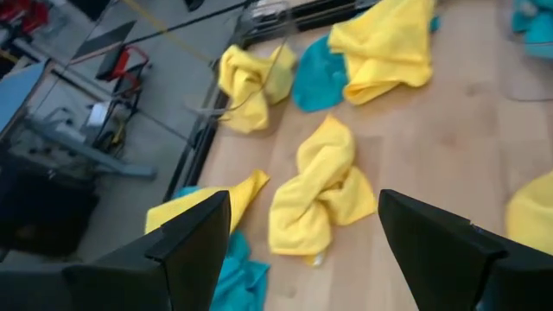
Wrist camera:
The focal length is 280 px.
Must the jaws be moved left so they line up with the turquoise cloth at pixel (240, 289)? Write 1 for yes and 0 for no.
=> 1
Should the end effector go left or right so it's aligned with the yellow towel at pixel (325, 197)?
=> Going by the photo, right.
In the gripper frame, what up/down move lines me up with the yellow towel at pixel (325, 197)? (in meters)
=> You'd move 0.124 m down.
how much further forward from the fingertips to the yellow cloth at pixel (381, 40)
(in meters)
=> It's 0.372 m.
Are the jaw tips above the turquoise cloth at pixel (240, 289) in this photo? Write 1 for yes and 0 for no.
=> 1.
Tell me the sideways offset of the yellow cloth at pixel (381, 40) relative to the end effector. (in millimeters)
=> 148 mm right, approximately.
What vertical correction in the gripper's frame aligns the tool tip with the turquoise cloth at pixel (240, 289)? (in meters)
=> You'd move 0.239 m down.
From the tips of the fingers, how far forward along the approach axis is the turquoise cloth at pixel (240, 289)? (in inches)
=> About 7.7 in, forward only.
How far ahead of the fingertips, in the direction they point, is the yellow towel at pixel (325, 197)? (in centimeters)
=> Close to 24.3 cm.
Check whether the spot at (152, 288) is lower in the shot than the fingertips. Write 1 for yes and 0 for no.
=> 1.
